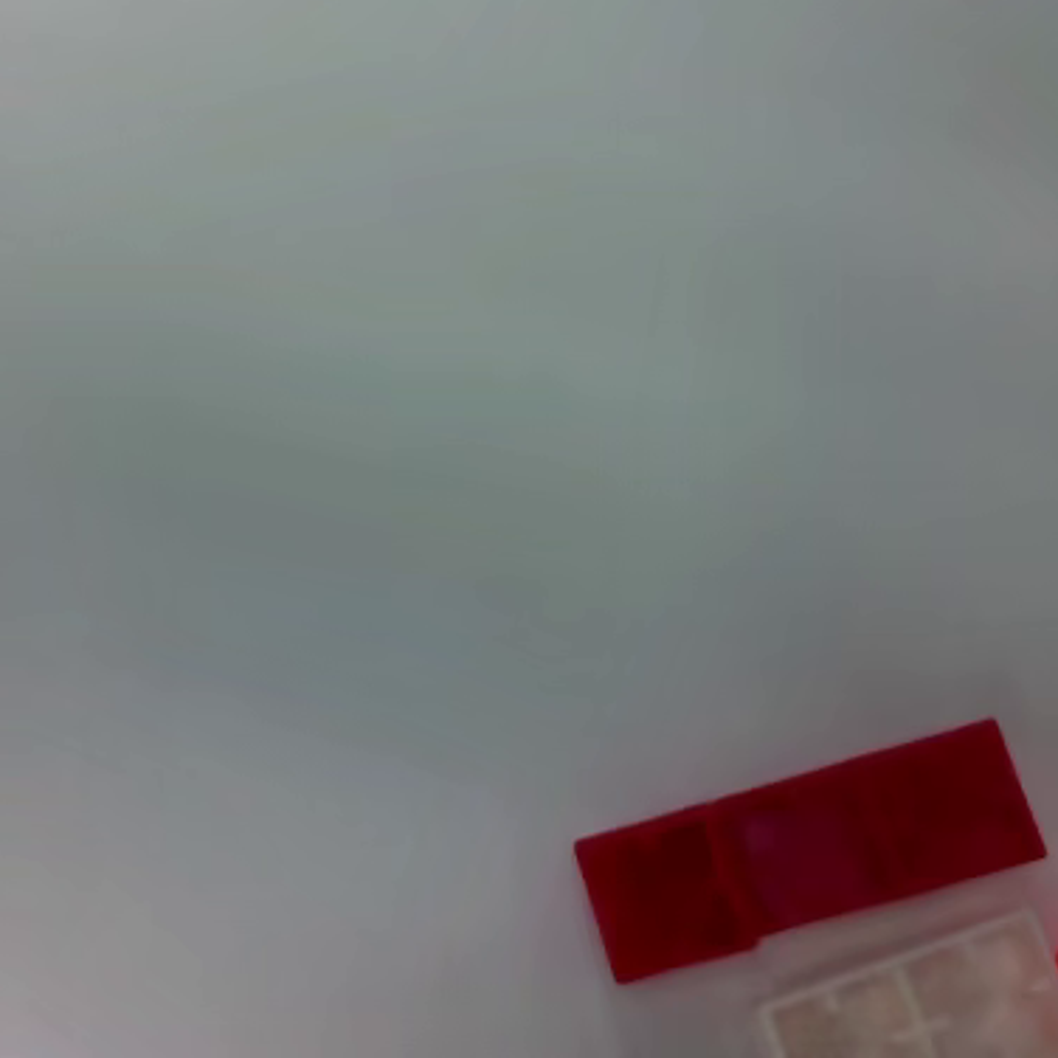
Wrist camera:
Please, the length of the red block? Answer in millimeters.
50mm
